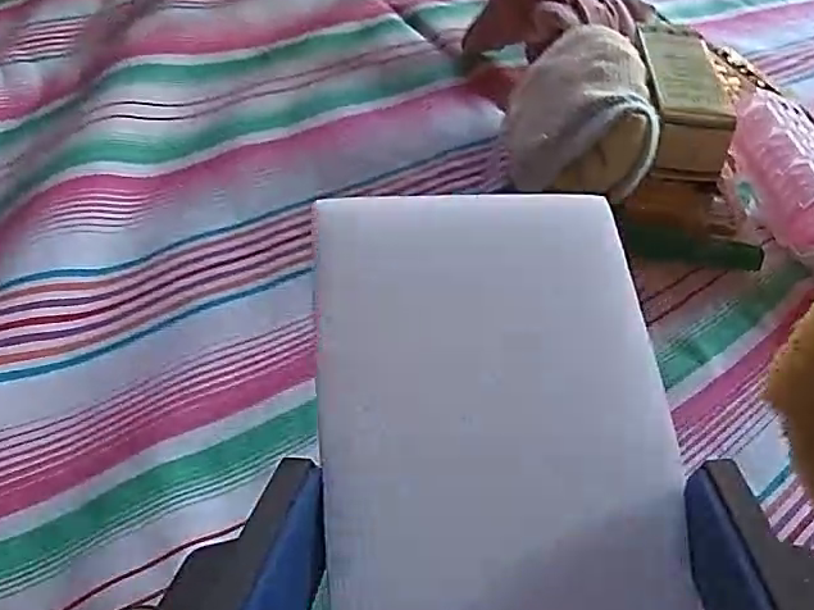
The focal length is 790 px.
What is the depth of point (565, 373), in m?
0.128
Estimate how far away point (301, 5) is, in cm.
37.7
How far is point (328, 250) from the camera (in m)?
0.137
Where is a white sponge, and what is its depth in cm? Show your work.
Location: (498, 472)
Opposite edges: (323, 478), (676, 443)
Size in pixels = sqrt((676 - 323)^2 + (478 - 443)^2) = 355 px
True size: about 5.6 cm
Depth = focal length * true size / size in pixels = 790 * 5.6 / 355 = 12.5 cm
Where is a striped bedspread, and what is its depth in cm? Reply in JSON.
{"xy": [10, 190], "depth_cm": 24.4}
